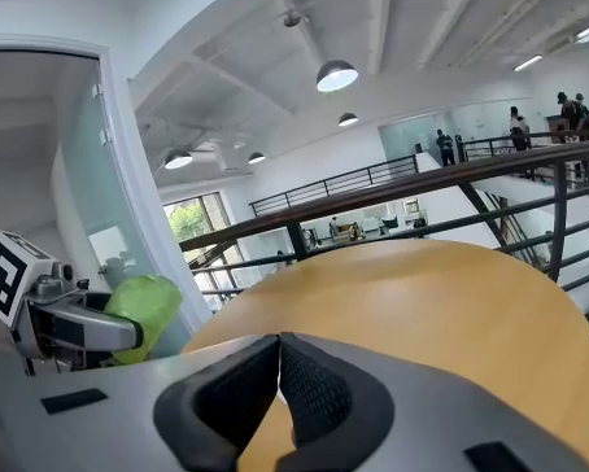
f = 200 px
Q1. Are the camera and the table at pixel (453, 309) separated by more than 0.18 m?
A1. Yes

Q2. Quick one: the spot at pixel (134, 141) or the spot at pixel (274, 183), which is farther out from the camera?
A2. The spot at pixel (274, 183)

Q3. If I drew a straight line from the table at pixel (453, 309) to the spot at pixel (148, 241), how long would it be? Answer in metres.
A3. 1.28 m

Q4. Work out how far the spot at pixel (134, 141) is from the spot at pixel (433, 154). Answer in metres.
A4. 6.10 m

